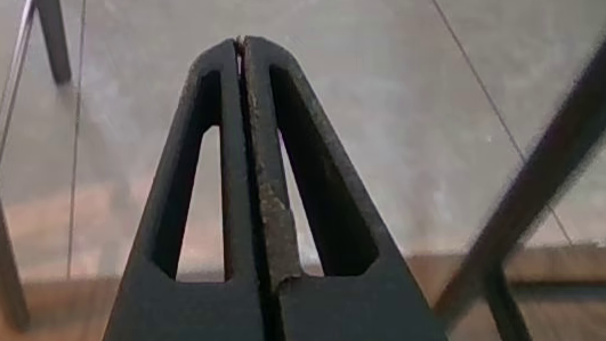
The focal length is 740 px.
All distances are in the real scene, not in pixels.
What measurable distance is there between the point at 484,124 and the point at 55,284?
0.632 meters

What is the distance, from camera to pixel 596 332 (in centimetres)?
89.1

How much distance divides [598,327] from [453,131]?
0.317 meters

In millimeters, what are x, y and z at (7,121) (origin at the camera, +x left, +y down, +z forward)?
(423, -68, 997)

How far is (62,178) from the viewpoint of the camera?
37.65 inches

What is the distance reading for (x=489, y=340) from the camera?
2.858ft

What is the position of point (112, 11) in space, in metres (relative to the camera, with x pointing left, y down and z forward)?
(0.330, -0.273, 1.215)

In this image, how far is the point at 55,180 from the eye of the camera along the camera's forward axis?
3.123ft

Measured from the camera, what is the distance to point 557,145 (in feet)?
1.845

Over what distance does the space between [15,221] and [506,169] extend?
0.650 metres

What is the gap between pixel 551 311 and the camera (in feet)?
2.969

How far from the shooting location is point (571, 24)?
4.181 ft

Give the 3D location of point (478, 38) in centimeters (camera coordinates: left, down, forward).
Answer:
(-28.0, -21.9, 123.5)

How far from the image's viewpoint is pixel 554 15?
4.241 ft

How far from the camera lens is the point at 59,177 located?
37.62 inches
